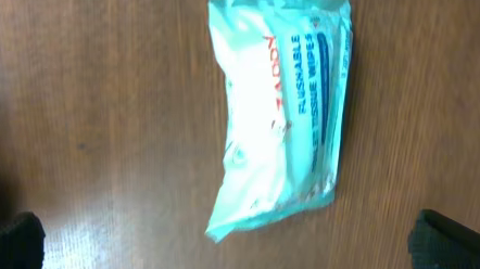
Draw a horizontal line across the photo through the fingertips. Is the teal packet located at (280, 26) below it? No.
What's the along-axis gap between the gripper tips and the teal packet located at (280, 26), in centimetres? 7.8 centimetres.
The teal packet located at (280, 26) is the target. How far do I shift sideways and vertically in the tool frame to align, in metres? 0.018 metres to the right and 0.038 metres up.
